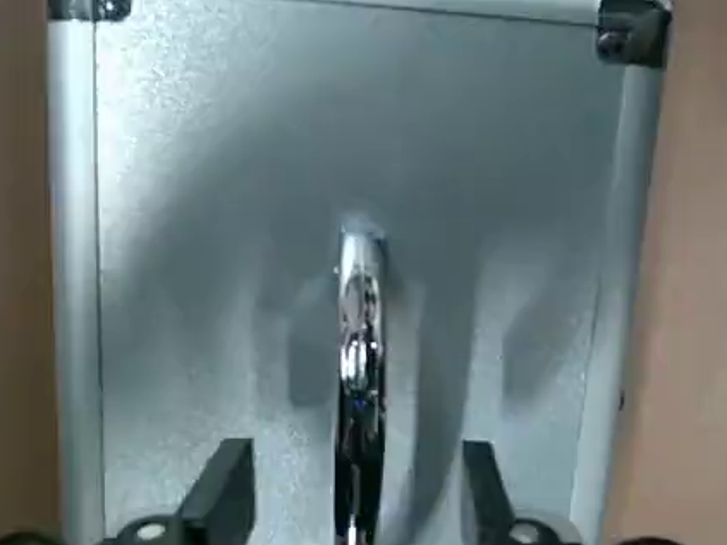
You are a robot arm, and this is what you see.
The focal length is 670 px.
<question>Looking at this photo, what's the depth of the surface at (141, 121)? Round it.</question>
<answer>About 15 centimeters.</answer>
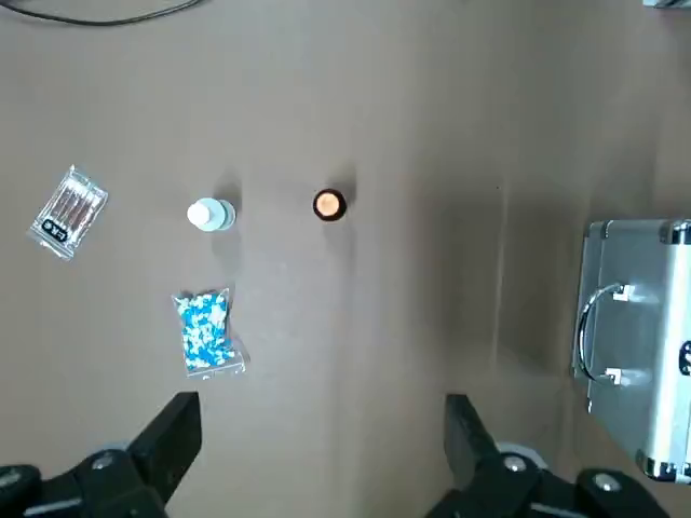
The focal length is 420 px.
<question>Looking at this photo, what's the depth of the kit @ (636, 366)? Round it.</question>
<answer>About 44 centimeters.</answer>
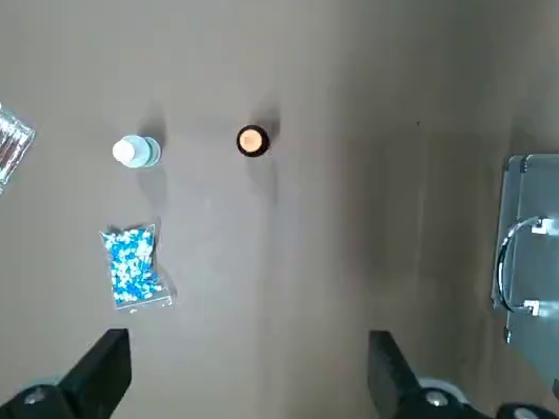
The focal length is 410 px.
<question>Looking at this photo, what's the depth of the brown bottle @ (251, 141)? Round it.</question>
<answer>About 54 centimeters.</answer>
